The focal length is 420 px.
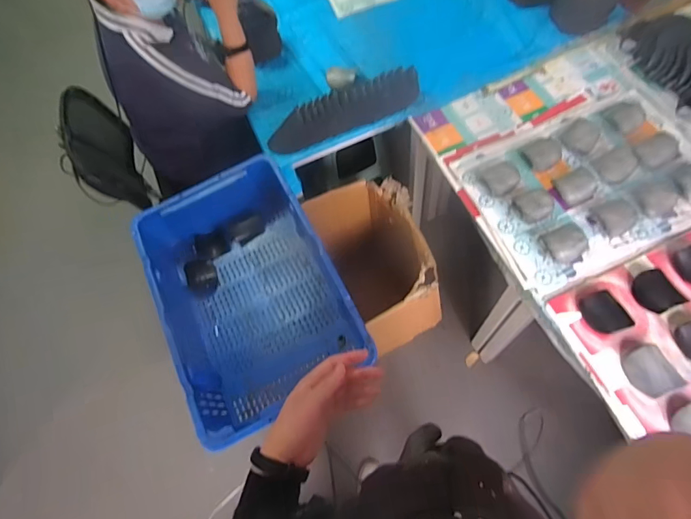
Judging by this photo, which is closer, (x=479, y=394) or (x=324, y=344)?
(x=324, y=344)

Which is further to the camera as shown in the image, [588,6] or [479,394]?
[479,394]

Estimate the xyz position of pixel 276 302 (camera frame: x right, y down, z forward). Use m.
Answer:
(-0.196, 0.122, 1.187)

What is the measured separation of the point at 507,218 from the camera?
104.6 centimetres

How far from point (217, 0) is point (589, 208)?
1099 millimetres

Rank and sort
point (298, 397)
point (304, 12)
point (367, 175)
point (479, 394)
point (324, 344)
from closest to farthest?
point (298, 397) < point (324, 344) < point (304, 12) < point (479, 394) < point (367, 175)

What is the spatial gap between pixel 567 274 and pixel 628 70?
75.2 centimetres

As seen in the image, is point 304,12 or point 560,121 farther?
point 304,12

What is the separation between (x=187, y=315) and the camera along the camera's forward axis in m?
1.178

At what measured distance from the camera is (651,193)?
3.368 feet

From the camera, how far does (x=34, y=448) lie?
1661 mm

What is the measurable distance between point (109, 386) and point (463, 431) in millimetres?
1452

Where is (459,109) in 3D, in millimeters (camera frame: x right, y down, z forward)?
(337, -442, 1226)

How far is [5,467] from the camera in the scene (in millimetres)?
1663

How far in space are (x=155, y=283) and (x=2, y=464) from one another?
1301 mm

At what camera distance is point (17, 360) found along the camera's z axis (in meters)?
1.667

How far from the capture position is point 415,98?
122.4 centimetres

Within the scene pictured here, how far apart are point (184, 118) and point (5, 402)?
52.36 inches

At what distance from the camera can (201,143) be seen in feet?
5.411

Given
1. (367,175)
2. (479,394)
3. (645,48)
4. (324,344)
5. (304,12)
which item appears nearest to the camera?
(324,344)

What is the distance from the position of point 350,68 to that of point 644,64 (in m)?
0.873

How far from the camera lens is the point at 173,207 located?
45.29 inches

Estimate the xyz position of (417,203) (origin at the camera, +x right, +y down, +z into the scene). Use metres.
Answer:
(0.272, -0.213, 1.575)
